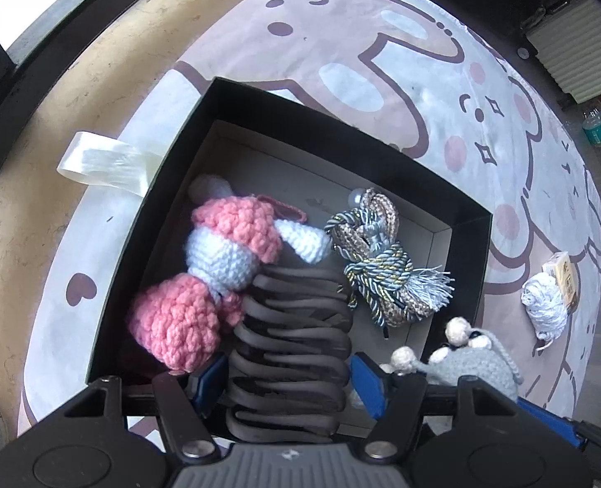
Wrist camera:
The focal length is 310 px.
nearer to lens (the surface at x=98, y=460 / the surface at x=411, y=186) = the surface at x=98, y=460
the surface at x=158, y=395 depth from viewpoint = 75 millimeters
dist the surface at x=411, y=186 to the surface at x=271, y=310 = 124 millimeters
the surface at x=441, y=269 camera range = 216 millimeters
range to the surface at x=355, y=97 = 250 millimeters
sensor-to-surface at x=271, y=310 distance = 141 millimeters
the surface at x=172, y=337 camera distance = 128 millimeters
